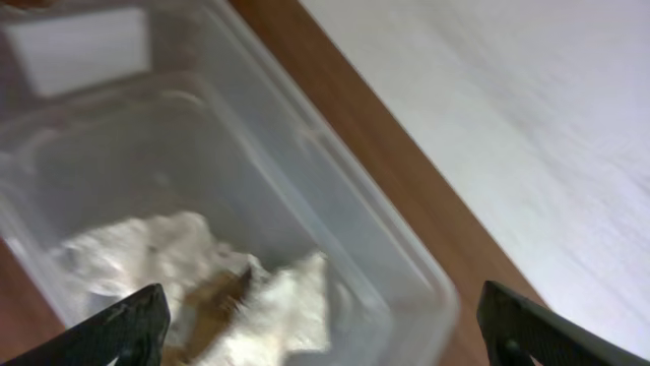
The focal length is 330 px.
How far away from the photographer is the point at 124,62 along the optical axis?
278 millimetres

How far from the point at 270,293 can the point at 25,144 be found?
22.1cm

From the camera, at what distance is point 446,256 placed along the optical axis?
39.0cm

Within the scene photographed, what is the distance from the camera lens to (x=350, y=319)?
0.301m

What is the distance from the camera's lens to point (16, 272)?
0.219 metres

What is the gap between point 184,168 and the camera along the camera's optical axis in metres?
0.296

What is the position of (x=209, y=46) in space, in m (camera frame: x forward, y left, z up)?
(0.299, 0.106, 0.125)

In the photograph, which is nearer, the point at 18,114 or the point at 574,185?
the point at 18,114

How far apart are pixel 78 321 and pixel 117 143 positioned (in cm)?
14.1

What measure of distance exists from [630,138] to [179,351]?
0.427 m

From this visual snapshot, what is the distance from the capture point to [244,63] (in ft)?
0.928

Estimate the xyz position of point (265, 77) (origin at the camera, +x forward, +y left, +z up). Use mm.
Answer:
(277, 51, 89)

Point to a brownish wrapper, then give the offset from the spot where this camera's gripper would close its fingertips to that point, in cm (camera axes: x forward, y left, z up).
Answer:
(219, 293), offset (15.6, 8.0, -5.0)

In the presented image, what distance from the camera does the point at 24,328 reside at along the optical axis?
0.687ft

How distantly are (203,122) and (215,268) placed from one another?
14.6 centimetres

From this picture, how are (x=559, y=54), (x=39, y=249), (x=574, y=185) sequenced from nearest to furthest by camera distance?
(x=39, y=249) → (x=559, y=54) → (x=574, y=185)

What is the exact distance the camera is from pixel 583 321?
41.8 cm

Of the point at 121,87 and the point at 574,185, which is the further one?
the point at 574,185
